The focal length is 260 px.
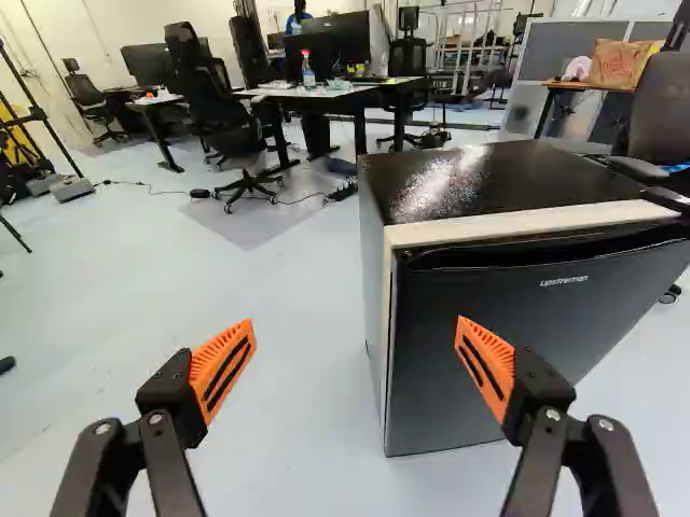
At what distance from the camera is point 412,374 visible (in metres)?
0.495

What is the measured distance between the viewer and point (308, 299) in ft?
4.441

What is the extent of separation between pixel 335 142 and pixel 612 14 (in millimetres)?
3406

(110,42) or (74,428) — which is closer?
(74,428)

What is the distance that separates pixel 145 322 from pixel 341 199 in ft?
5.297

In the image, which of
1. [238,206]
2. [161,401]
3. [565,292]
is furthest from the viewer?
[238,206]

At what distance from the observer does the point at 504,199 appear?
405 millimetres

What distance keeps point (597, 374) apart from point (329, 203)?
1.970 m

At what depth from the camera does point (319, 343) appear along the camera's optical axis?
3.764 feet

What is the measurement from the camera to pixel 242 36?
11.593 feet

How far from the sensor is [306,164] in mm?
3076

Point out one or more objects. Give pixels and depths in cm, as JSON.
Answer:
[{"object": "pale floor", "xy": [302, 409], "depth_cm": 93.4}, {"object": "brown paper bag", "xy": [615, 65], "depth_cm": 191.1}]

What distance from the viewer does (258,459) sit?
0.822m

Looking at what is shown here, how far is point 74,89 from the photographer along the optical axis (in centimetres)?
402.2

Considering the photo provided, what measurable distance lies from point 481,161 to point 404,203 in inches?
9.90

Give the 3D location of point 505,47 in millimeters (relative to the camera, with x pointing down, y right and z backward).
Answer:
(-4244, 2861, -4809)

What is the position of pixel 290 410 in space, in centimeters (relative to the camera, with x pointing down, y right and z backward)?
(51.6, -23.6, -93.3)

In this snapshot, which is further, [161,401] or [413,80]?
[413,80]
